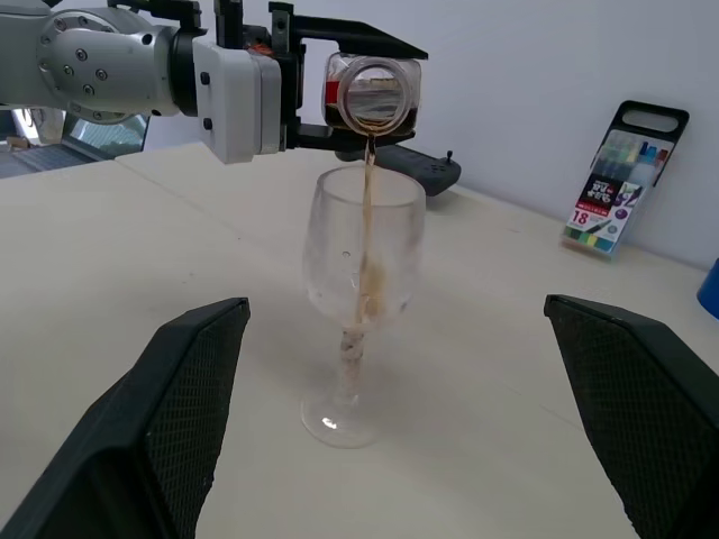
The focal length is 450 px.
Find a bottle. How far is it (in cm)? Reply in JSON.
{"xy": [371, 98], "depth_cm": 23.3}
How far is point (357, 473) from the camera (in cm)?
27.8
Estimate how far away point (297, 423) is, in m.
0.305
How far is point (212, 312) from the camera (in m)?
0.086
